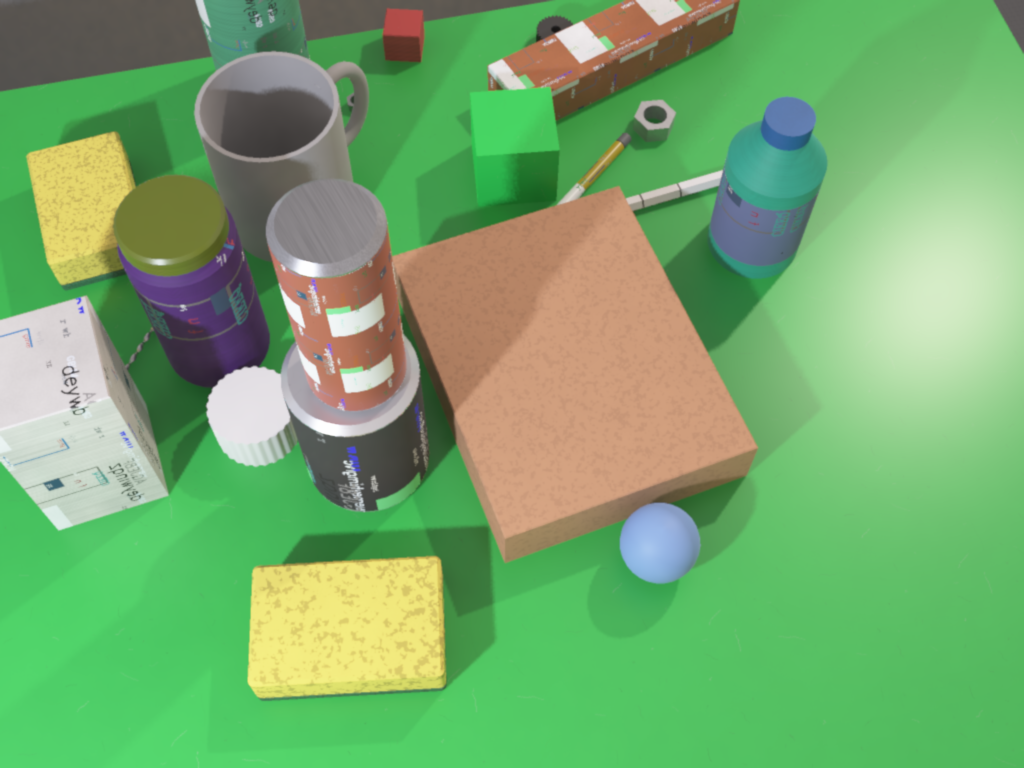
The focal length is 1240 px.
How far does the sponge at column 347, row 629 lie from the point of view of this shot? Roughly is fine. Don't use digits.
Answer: Sixty-seven centimetres.
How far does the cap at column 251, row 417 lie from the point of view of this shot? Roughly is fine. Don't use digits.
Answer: Seventy-three centimetres.
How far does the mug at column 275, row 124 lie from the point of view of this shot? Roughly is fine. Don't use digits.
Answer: Eighty-two centimetres.
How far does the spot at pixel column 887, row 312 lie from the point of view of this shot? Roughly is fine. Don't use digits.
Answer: Eighty-one centimetres.
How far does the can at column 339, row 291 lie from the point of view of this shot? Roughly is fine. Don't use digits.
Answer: Fifty-four centimetres.
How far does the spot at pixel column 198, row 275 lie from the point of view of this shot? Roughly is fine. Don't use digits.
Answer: Sixty-seven centimetres.
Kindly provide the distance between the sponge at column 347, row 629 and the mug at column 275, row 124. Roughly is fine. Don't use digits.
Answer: Thirty-five centimetres.
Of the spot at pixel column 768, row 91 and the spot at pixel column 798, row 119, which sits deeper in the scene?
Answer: The spot at pixel column 768, row 91.
